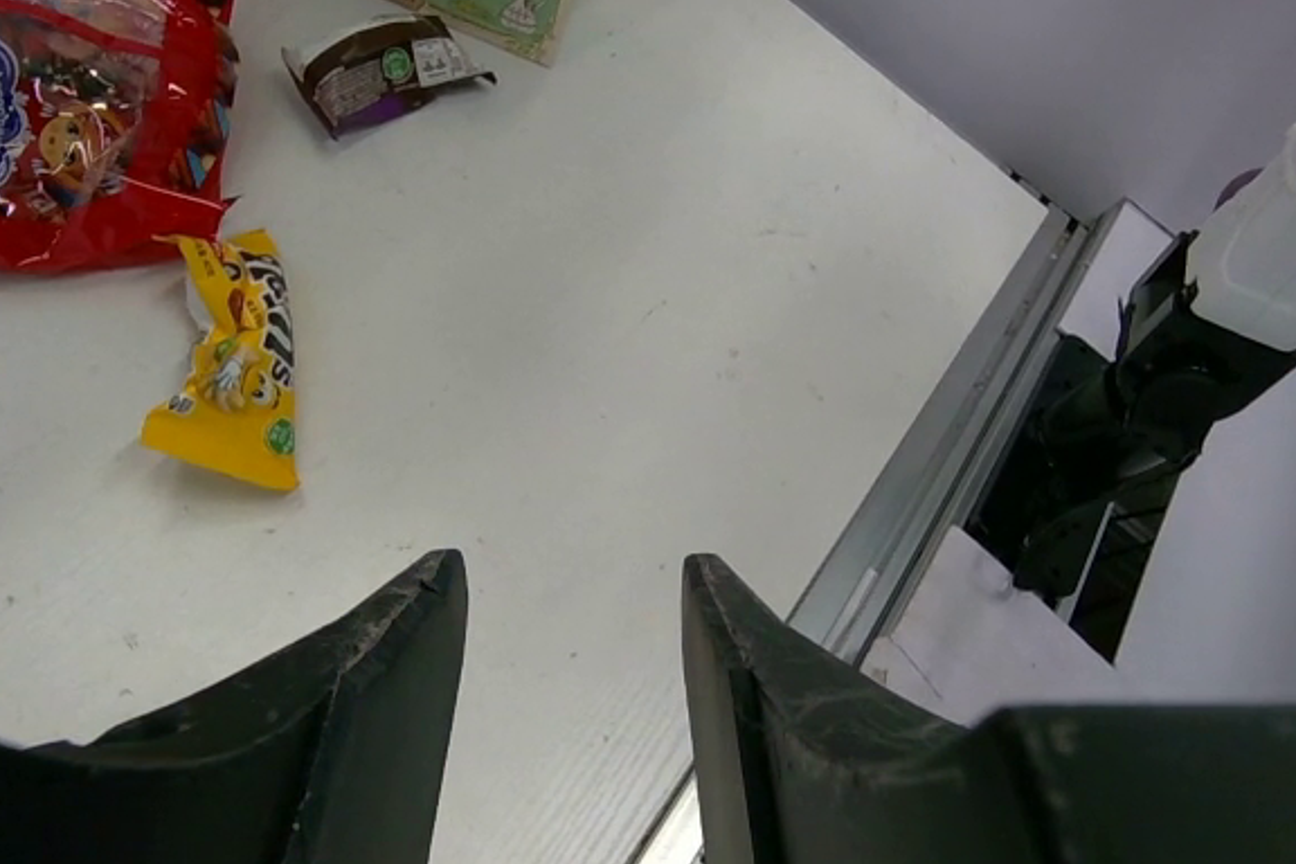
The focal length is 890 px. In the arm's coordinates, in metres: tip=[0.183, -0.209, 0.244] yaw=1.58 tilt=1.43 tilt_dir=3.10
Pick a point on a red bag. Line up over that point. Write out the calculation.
Red bag: at (66, 48)
Spot straight below the gripper: (389, 805)
Error right in the picture ≈ -0.185 m
Error up in the picture ≈ 0.293 m
Picture right, in the arm's axes = (cos(yaw), sin(yaw)) = (cos(1.58), sin(1.58)) = (-0.009, 1.000)
Picture up, in the arm's axes = (-sin(yaw), cos(yaw)) = (-1.000, -0.009)
Move = error right · picture right + error up · picture up = -0.185 · (-0.009, 1.000) + 0.293 · (-1.000, -0.009) = (-0.291, -0.188) m
Goal = tip + move = (0.183, -0.209) + (-0.291, -0.188) = (-0.108, -0.397) m
Length of the move = √((-0.291)² + (-0.188)²) = 0.346 m
Lined up before the move (within 0.02 m)? 0.346 ≥ 0.02, so no
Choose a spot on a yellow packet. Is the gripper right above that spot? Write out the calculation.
Yellow packet: at (230, 417)
Spot straight below the gripper: (389, 805)
Error right in the picture ≈ -0.085 m
Error up in the picture ≈ 0.139 m
Picture right, in the arm's axes = (cos(yaw), sin(yaw)) = (cos(1.58), sin(1.58)) = (-0.009, 1.000)
Picture up, in the arm's axes = (-sin(yaw), cos(yaw)) = (-1.000, -0.009)
Move = error right · picture right + error up · picture up = -0.085 · (-0.009, 1.000) + 0.139 · (-1.000, -0.009) = (-0.138, -0.086) m
Goal = tip + move = (0.183, -0.209) + (-0.138, -0.086) = (0.045, -0.295) m
Length of the move = √((-0.138)² + (-0.086)²) = 0.163 m
Lined up (within 0.02 m)? 0.163 ≥ 0.02, so no
